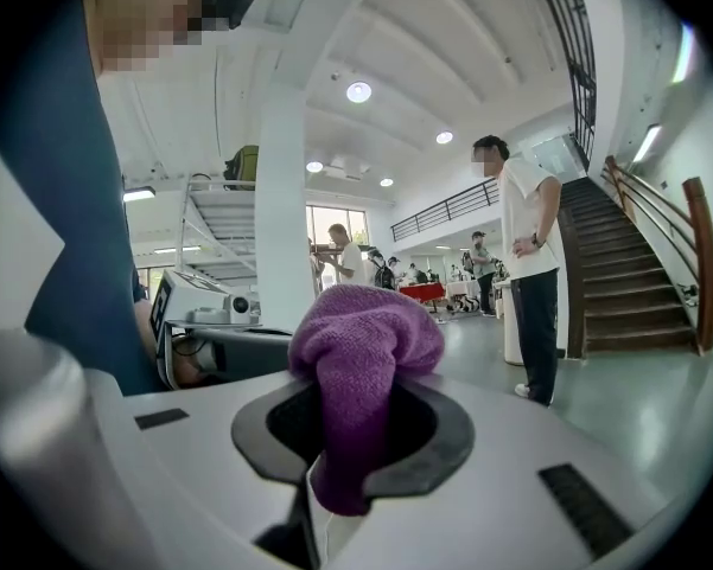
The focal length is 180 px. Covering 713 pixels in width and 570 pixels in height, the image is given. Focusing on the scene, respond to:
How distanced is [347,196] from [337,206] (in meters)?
0.700

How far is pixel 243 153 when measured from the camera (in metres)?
0.857

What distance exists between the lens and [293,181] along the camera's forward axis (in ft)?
2.685

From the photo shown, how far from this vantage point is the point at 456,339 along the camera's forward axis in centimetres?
226.0

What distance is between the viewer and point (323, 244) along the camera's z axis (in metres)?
6.893

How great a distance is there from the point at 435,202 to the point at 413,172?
168.1 cm

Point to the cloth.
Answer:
(363, 334)

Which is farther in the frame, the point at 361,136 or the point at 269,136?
the point at 361,136

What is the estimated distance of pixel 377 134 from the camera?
4.483 m

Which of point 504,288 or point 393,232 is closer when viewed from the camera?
point 504,288

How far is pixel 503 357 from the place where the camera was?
141.7cm

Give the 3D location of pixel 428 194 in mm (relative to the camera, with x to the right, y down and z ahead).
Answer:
(2759, -3438, 6101)

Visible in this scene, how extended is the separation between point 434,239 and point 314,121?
18.088 ft

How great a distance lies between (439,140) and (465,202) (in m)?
2.117

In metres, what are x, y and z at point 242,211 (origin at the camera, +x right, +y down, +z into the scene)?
(-0.837, -0.531, 1.134)

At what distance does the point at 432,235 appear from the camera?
6249mm

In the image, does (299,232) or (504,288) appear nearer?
(299,232)

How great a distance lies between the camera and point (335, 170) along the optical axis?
549.4 cm
